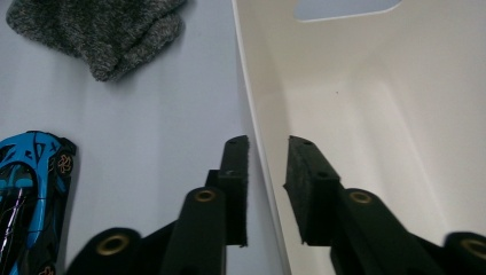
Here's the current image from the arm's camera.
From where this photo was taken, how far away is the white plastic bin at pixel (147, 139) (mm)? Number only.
241
